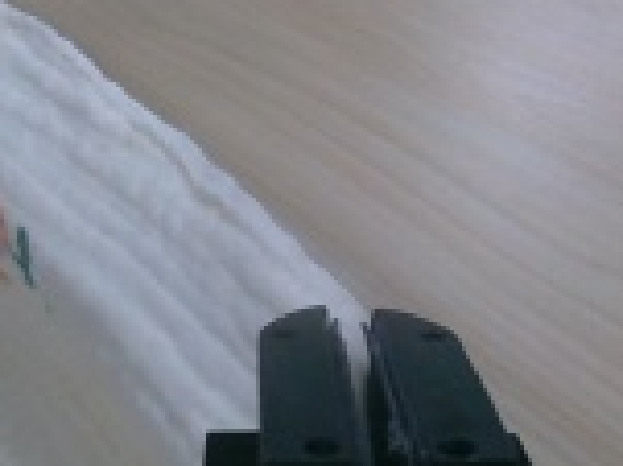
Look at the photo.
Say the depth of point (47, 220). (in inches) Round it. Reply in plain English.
Along the camera's viewing axis, point (47, 220) is 7in out.
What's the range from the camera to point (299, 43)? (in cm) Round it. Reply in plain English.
The distance from the camera to point (299, 43) is 38cm.
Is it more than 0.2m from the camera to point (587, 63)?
yes
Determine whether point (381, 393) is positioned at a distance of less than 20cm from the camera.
yes
